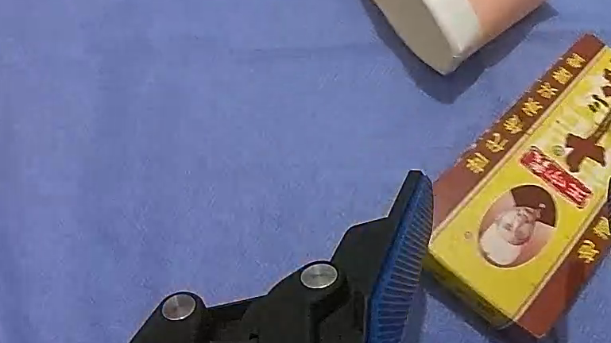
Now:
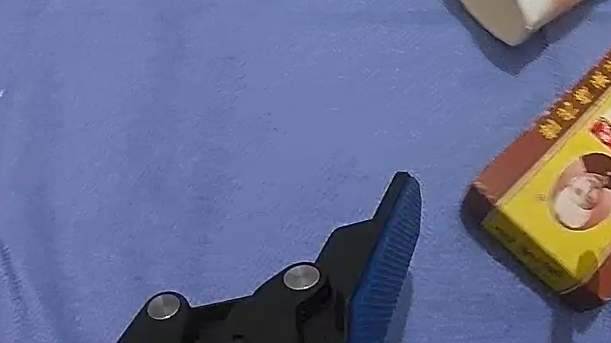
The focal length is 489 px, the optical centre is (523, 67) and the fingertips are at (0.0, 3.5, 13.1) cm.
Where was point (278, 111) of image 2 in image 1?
[217, 153]
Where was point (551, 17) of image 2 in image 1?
[482, 42]
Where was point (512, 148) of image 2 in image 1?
[440, 183]
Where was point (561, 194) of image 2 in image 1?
[489, 230]
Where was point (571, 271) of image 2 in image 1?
[502, 308]
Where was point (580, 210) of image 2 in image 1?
[509, 246]
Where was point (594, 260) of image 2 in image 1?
[525, 297]
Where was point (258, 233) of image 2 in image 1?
[202, 275]
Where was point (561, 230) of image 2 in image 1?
[489, 268]
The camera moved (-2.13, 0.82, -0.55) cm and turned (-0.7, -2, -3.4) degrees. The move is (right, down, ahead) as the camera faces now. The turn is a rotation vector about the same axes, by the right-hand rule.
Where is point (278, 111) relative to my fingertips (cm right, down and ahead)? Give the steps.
Match in image 1: (217, 153)
Lens distortion: too large to triangulate
Estimated depth ≈ 17.3 cm
Right of the camera ≈ -9.5 cm
Down from the camera ≈ 1.7 cm
Offset = (right, down, depth) - fingertips = (-9.5, 1.7, 17.3) - (0.0, 3.5, 13.1) = (-9.5, -1.8, 4.2) cm
Would closing now pinch that exact spot? no
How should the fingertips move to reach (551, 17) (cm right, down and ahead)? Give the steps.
Match in image 1: (482, 42)
Lens distortion: small
Corrected for the turn = (482, 42) rotated by (0.7, 2, 3.4) degrees = (501, 34)
Shift in x = 501 - 551 = -50 px
Pixels from centre = 501 - 523 = -22 px
Depth = (focal length * move right - pixels from centre * move ahead) / shift = (489 * (-2.13) - (-22) * (-0.55)) / (-50) = (-1041.57 - 12.1) / (-50) = -1053.67 / (-50) = 21.1 cm
Right of the camera = (x - centre x) * depth / focal length = (551 - 523) * 21.1 / 489 = 1.2 cm
Down from the camera = (y - centre y) * depth / focal length = (17 - 67) * 21.1 / 489 = -2.2 cm
Offset = (right, down, depth) - fingertips = (1.2, -2.2, 21.1) - (0.0, 3.5, 13.1) = (1.2, -5.7, 8.0) cm
Would closing now pinch that exact spot? no
